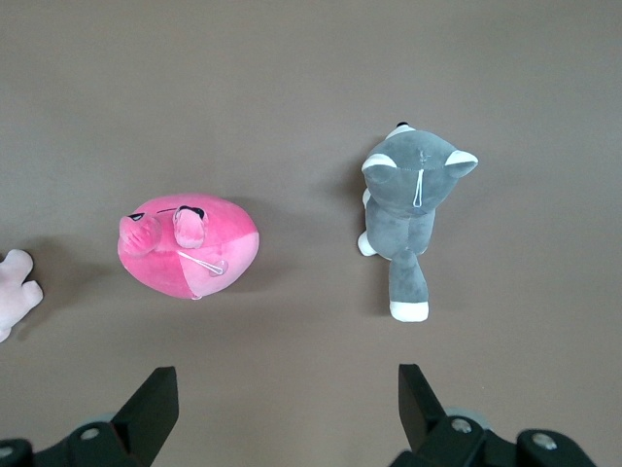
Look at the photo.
How far is the surface at (x=160, y=152) from where the picture was taken (cm)? Answer: 59.3 cm
How far is the surface at (x=571, y=103) from where the picture was taken (cm)? Answer: 59.9 cm
How far is the surface at (x=389, y=373) from where the picture was taken (cm)? Answer: 63.0 cm
How far is the surface at (x=318, y=320) from where the picture was taken (cm)? Answer: 62.0 cm
How far is the surface at (x=496, y=104) from where the picture was taken (cm)? Answer: 59.7 cm
How far is the surface at (x=336, y=149) from where the picture was taken (cm)? Answer: 59.9 cm
Could you estimate how far the surface at (x=77, y=355) is from the camera (cm)? Answer: 61.5 cm
How long would a straight line from the surface at (x=160, y=152) to the surface at (x=571, y=103) be (cm)? Answer: 66.2 cm
